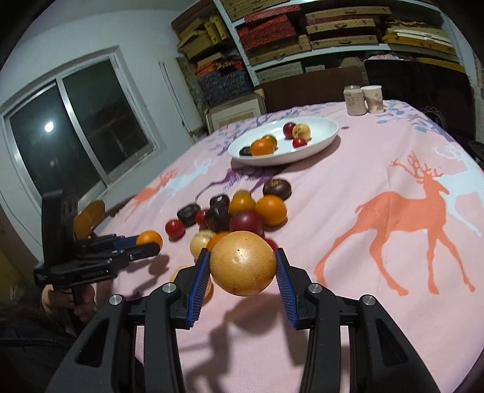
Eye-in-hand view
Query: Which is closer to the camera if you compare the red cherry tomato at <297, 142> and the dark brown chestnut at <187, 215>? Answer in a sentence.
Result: The dark brown chestnut sits closer.
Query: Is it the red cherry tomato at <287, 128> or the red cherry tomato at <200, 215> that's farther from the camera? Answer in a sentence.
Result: The red cherry tomato at <287, 128> is deeper.
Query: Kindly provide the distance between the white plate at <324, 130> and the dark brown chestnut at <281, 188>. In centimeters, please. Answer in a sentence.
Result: My estimate is 23.7 cm.
